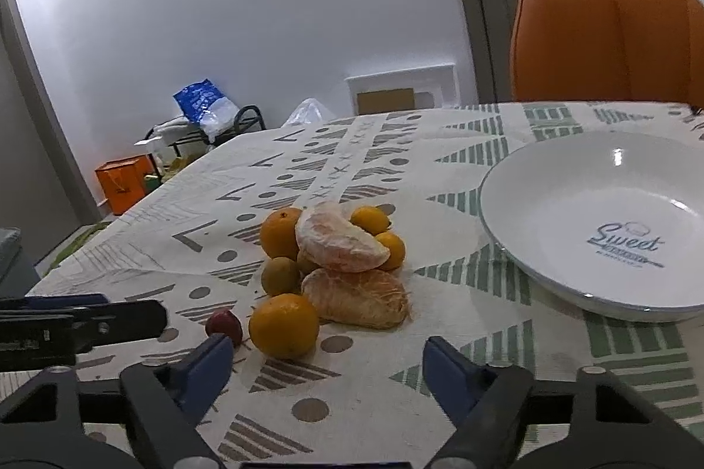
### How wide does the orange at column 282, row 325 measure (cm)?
3.9 centimetres

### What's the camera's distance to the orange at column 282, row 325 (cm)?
23.1 centimetres

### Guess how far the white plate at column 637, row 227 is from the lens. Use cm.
24.4 centimetres

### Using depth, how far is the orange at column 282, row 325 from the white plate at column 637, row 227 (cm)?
24.2 centimetres

